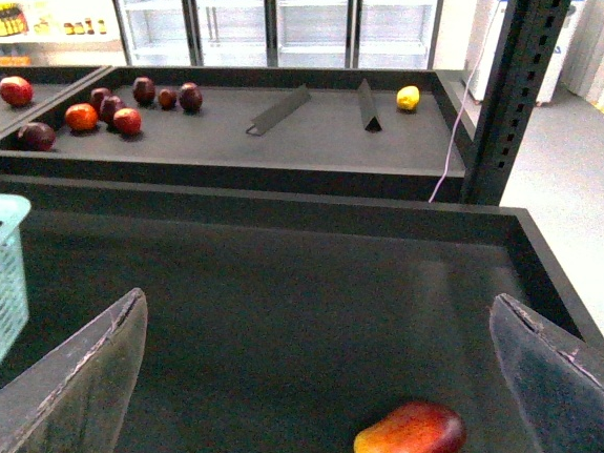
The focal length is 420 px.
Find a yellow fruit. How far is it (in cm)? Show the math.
Position in the image: (409, 98)
Opposite edges: (408, 85), (408, 111)
Size in pixels = 111 - 85 = 26 px
Actual size: about 8.5 cm
Distance from the camera = focal length * actual size / size in pixels = 420 * 8.5 / 26 = 137.3 cm
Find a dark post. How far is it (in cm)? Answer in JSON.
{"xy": [509, 73], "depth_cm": 63.4}
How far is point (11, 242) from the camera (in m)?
0.523
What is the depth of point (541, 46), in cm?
59.4
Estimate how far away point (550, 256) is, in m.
0.637
